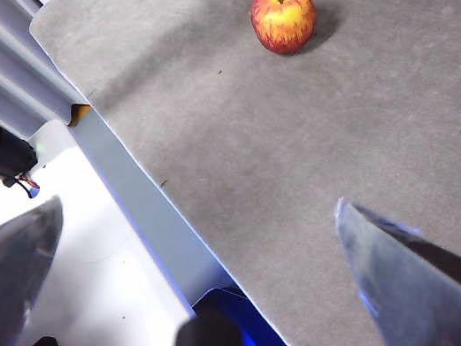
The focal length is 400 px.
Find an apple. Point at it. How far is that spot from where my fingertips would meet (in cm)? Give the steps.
Where the fingertips would meet: at (202, 209), depth ≈ 13.4 cm
Apple: at (282, 10), depth ≈ 42.2 cm
Ahead = object depth - fingertip depth = 42.2 - 13.4 = 28.8 cm
Right of the fingertips ≈ 8.5 cm
Down from the fingertips ≈ -15.5 cm
Distance = sqrt(ahead^2 + right^2 + down^2) = sqrt(28.8^2 + 8.5^2 + (-15.5)^2) = 33.8 cm
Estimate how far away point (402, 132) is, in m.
0.36
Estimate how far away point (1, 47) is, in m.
1.39
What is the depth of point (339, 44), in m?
0.44
